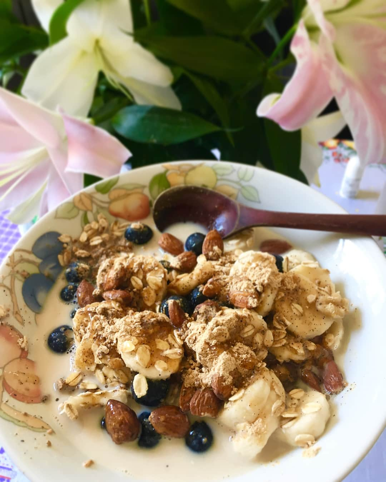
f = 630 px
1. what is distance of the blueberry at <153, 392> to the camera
0.295m.
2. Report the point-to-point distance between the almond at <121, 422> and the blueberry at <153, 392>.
0.020m.
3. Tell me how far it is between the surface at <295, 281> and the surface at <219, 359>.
0.063m.
